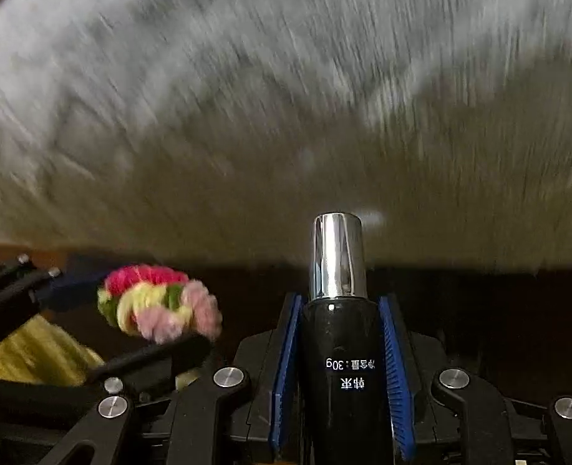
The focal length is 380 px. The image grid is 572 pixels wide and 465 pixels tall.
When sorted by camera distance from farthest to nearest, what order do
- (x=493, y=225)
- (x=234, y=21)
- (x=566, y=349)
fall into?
1. (x=566, y=349)
2. (x=493, y=225)
3. (x=234, y=21)

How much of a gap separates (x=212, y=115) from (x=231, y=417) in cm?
10.5

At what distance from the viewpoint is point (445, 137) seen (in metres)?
0.111

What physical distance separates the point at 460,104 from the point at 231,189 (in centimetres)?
10.8

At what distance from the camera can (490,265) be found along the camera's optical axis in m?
0.178

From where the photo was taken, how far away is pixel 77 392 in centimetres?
11.0

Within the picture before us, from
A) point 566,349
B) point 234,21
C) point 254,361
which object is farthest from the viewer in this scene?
point 566,349

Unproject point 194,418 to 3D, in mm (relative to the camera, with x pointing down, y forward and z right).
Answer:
(36, 68, -19)

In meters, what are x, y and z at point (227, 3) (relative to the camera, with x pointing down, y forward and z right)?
(-0.075, 0.111, -0.022)

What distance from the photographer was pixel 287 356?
0.090 metres

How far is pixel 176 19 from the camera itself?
12.0 centimetres

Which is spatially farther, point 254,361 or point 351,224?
point 351,224

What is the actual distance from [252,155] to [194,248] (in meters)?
0.118

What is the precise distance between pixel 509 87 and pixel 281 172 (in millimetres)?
92

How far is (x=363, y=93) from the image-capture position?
0.110 metres

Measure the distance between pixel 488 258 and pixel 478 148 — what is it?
0.271ft

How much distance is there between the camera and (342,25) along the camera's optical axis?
0.326 ft

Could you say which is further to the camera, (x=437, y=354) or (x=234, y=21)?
(x=234, y=21)

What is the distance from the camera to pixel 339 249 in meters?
0.112

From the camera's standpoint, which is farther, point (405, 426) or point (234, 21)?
point (234, 21)

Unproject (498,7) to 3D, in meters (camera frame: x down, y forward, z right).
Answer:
(-0.060, 0.078, 0.055)

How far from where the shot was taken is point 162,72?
0.435ft

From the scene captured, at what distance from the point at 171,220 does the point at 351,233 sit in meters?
0.136
